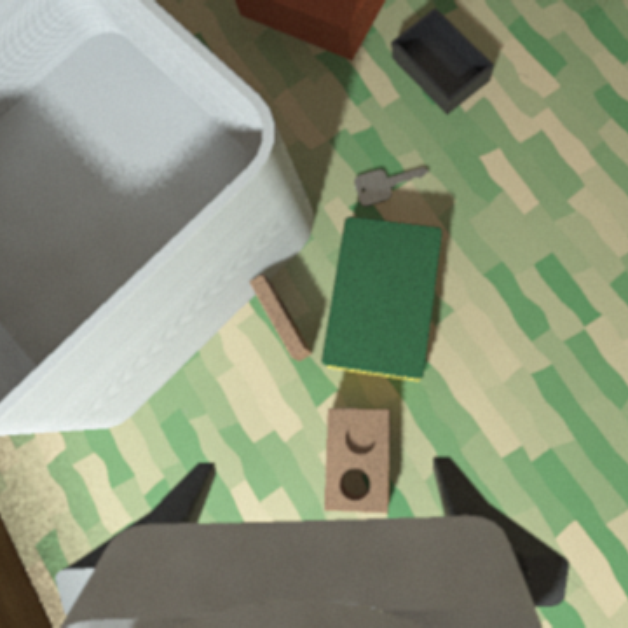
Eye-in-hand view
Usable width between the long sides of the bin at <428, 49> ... 0.040 meters
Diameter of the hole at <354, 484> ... 0.021 meters
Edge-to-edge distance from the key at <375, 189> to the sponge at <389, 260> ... 0.018 meters
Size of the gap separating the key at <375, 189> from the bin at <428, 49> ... 0.049 meters
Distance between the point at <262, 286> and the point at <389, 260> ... 0.091 meters
